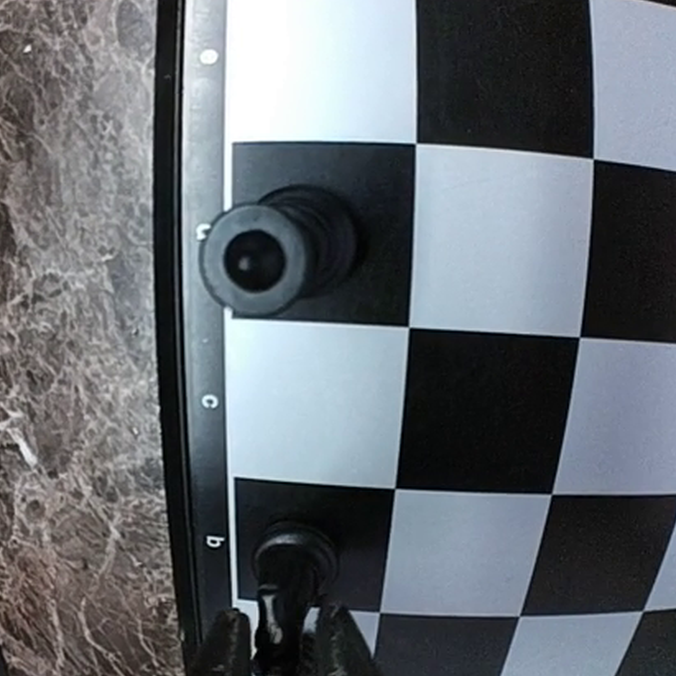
hand-frame displacement to the chessboard at (546, 426) - right 0.049 meters; up 0.032 meters; forward 0.018 meters
